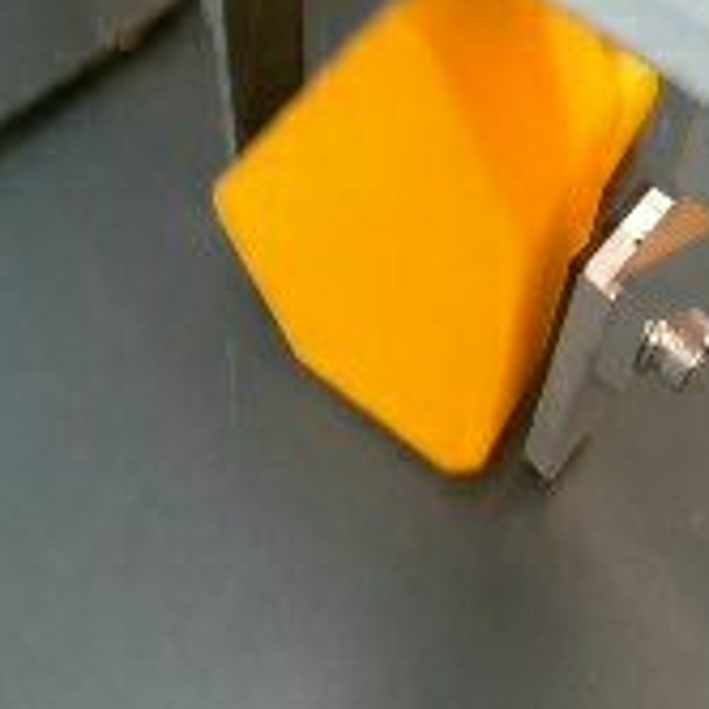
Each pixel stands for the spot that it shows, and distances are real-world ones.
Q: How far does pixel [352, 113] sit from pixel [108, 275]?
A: Straight line: 8.9 cm.
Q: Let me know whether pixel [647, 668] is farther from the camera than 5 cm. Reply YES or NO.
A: YES.
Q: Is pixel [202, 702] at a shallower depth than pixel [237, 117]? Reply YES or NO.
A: YES.
